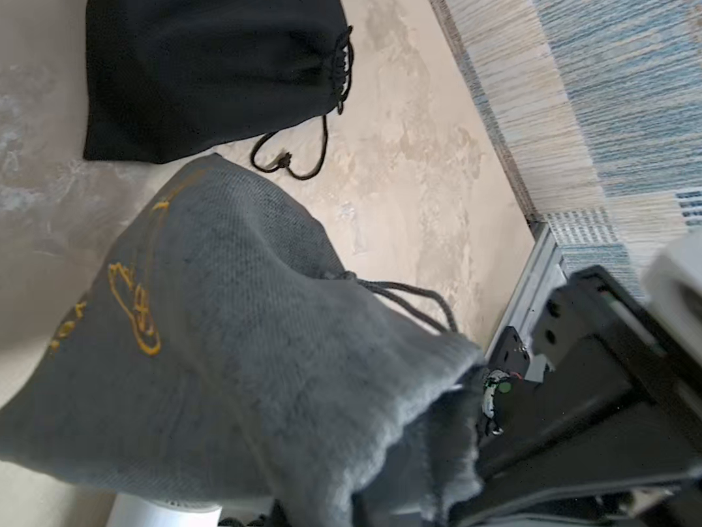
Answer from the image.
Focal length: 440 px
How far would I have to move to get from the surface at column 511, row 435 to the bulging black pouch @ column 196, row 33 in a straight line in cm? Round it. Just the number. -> 27
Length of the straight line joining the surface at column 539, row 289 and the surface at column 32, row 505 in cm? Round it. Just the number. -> 67
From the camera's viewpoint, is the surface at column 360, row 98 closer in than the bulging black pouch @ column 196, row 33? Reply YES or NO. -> NO.
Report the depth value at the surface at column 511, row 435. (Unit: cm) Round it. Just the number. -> 17
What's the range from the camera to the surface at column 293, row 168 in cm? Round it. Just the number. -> 41
